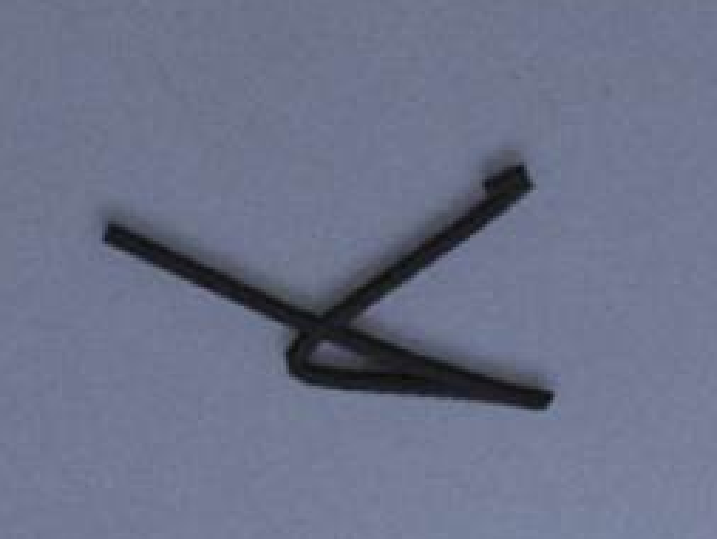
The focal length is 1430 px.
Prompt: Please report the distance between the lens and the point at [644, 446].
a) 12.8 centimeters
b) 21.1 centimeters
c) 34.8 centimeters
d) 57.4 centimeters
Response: c

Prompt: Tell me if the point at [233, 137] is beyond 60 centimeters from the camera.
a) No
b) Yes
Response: a

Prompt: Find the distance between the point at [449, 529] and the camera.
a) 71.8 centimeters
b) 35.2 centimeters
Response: b

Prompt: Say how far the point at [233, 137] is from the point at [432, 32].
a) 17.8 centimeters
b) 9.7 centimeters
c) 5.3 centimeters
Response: c

